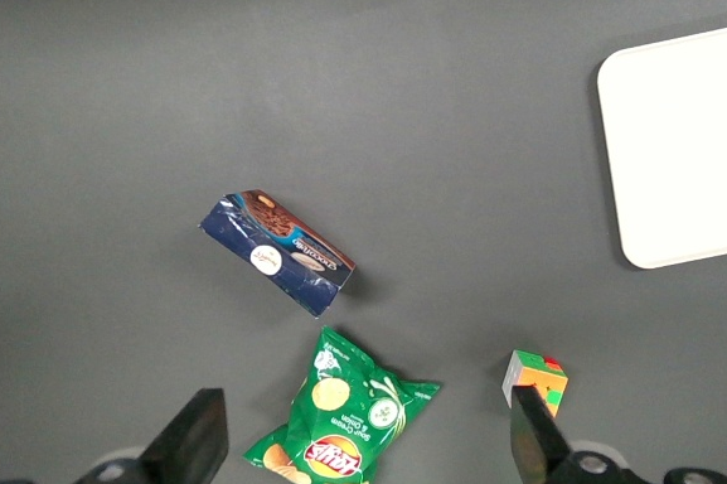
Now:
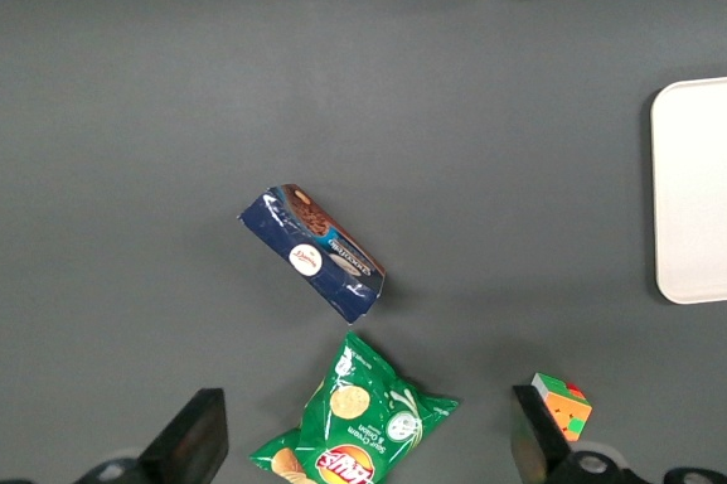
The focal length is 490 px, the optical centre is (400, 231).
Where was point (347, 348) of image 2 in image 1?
[324, 342]
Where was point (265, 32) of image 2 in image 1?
[214, 46]
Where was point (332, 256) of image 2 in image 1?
[293, 254]
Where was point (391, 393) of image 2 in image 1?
[370, 382]
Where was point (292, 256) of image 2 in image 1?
[253, 257]
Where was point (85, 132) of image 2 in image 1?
[58, 160]
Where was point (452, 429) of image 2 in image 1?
[437, 412]
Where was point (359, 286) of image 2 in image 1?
[320, 280]
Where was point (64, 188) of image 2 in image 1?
[45, 214]
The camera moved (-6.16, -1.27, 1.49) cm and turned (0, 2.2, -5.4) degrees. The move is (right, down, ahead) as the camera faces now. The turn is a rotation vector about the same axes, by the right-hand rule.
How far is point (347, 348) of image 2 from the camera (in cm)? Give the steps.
In image 1: (324, 342)
Lens distortion: small
Corrected for the turn = (324, 342) rotated by (0, -2.2, 5.4) degrees = (294, 334)
Disparity in x = 294 - 347 = -53 px
Pixels from centre = 294 - 400 = -106 px
Depth = (focal length * move right - pixels from centre * move ahead) / disparity = (490 * (-6.16) - (-106) * 1.49) / (-53) = (-3018.4 - (-157.94)) / (-53) = -2860.46 / (-53) = 54.0 cm
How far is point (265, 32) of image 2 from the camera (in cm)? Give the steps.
In image 1: (214, 46)
Lens distortion: small
Corrected for the turn = (214, 46) rotated by (0, -2.2, 5.4) degrees = (211, 25)
Disparity in x = 211 - 265 = -54 px
Pixels from centre = 211 - 400 = -189 px
Depth = (focal length * move right - pixels from centre * move ahead) / disparity = (490 * (-6.16) - (-189) * 1.49) / (-54) = (-3018.4 - (-281.61)) / (-54) = -2736.79 / (-54) = 50.7 cm
